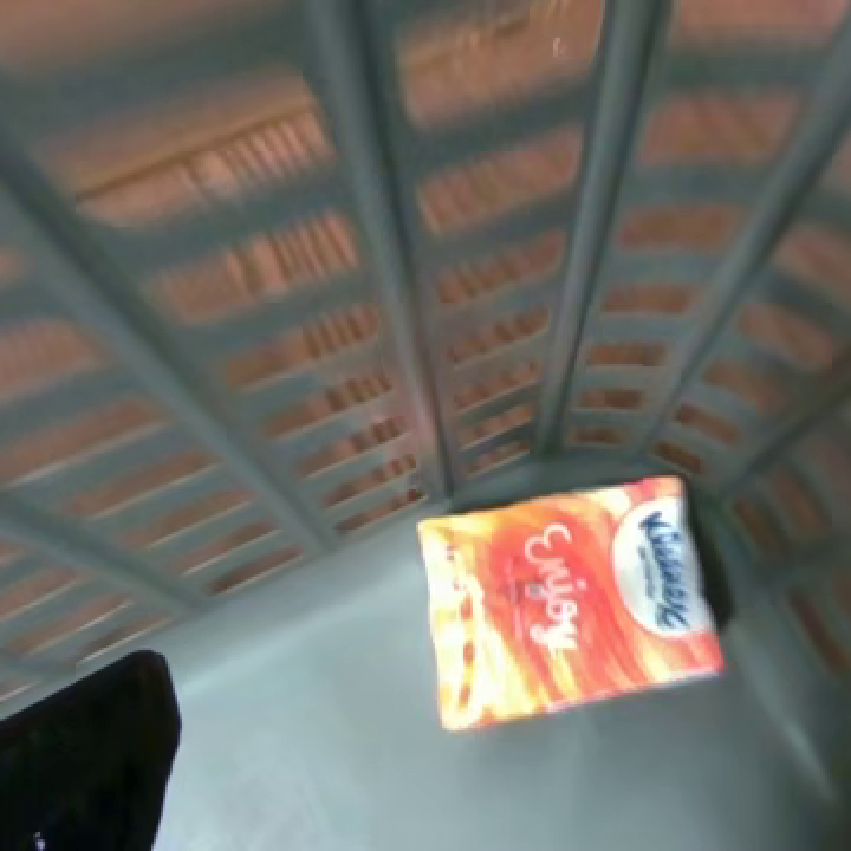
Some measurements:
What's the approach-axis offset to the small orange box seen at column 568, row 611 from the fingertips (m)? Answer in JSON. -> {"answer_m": 0.090}
